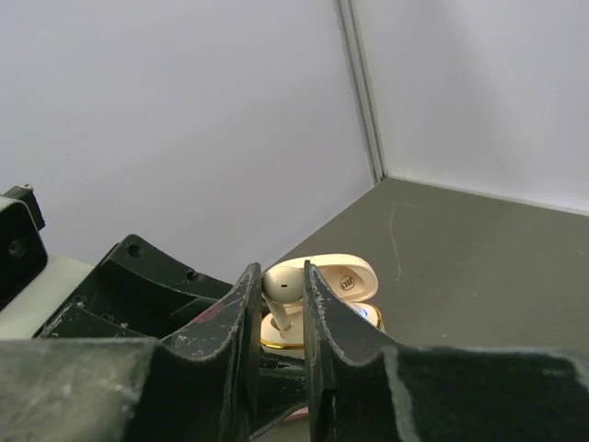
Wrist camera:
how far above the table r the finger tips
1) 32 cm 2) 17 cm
1

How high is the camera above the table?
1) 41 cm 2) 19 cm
1

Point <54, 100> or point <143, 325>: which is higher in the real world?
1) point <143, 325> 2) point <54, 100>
2

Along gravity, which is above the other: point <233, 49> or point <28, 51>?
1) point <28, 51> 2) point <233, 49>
1

